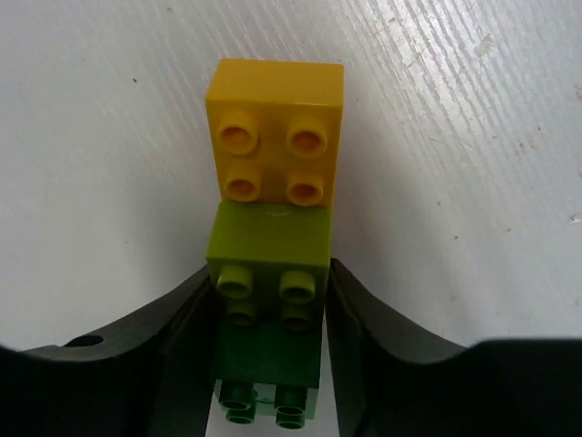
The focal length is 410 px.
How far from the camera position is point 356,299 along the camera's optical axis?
105mm

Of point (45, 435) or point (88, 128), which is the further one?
point (88, 128)

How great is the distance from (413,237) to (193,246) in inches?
3.26

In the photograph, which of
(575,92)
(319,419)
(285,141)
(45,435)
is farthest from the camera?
(319,419)

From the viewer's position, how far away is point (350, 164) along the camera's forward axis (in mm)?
142

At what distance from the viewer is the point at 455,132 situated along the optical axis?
0.13 meters

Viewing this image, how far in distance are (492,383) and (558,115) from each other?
126 millimetres

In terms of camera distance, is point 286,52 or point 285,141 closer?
point 285,141

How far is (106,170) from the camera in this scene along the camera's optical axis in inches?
6.12

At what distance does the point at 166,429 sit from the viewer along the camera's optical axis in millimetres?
61

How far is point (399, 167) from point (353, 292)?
5.1 centimetres

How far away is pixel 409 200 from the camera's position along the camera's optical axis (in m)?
0.14

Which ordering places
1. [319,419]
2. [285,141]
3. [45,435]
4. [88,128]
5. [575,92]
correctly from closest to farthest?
[45,435] < [285,141] < [575,92] < [88,128] < [319,419]

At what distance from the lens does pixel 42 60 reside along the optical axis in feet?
0.48

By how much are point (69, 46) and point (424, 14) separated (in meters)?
0.12

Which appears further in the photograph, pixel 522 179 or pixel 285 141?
pixel 522 179

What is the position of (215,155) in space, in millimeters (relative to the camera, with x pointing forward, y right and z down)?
(103, -19, -16)

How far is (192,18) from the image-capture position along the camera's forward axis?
0.14 meters

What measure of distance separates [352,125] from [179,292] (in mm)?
77

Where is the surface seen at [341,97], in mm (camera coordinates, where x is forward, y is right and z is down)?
(93, 11, -27)

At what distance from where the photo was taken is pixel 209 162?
149mm

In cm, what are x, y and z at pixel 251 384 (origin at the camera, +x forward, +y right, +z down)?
(11.9, -1.2, 4.8)

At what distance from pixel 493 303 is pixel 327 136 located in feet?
0.32
